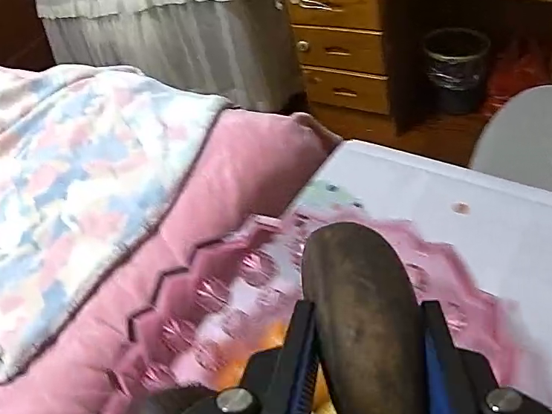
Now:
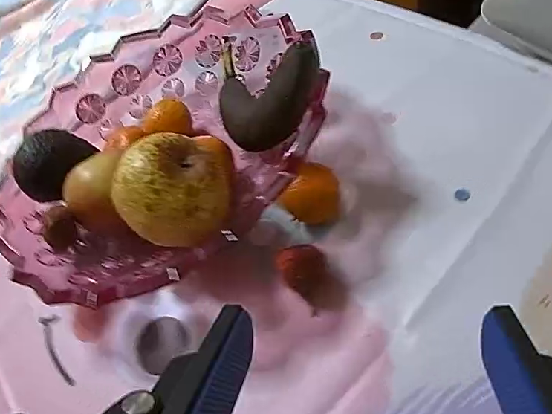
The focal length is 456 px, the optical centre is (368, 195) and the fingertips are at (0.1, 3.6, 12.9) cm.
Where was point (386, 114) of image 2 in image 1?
[508, 300]
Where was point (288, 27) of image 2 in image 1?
[412, 234]
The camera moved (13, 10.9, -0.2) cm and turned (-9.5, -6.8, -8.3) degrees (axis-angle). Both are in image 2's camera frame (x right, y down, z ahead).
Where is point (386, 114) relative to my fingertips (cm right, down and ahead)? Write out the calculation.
Same point in image 1: (508, 300)
Lens distortion: small
Corrected for the turn = (508, 300) rotated by (9.5, 6.8, 8.3) degrees = (553, 249)
Shift in x = 553 − 386 = 167 px
Pixels from centre = 553 − 368 = 185 px
Depth = (focal length × move right − pixels from centre × move ahead) / shift = (456 × 13 − 185 × (-0.2)) / 167 = (5928 − (-37)) / 167 = 5965 / 167 = 35.7 cm
Right of the camera ≈ 1.5 cm
Down from the camera ≈ -6.5 cm
From the fingertips = (right, down, depth) − fingertips = (1.5, -6.5, 35.7) − (0.1, 3.6, 12.9) = (1.4, -10.1, 22.8) cm
Would the fingertips close on that exact spot? no
